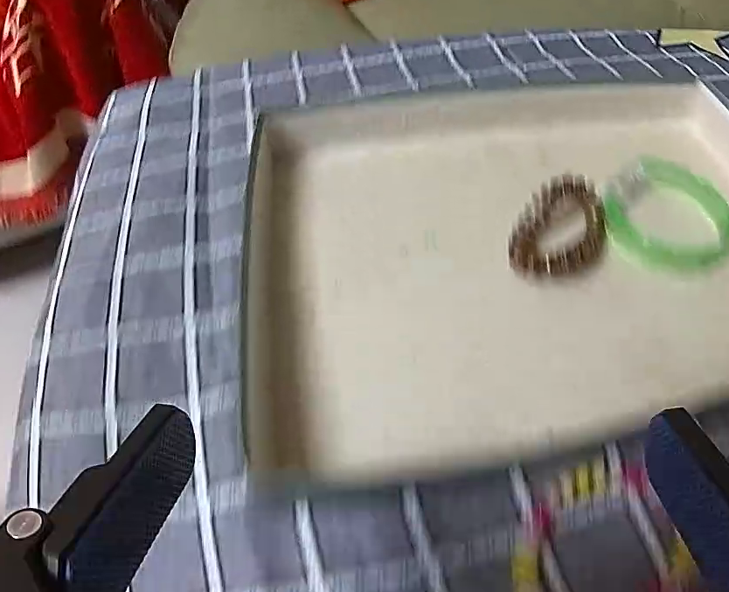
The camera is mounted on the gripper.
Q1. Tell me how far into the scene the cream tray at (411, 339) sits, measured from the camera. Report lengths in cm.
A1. 22 cm

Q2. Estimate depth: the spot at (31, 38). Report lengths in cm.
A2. 60 cm

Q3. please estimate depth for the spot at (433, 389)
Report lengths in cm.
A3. 21 cm

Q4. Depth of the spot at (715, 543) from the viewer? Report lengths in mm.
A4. 69 mm

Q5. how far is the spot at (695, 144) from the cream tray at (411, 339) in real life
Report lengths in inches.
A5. 9 in

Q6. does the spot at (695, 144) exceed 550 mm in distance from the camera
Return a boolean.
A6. false

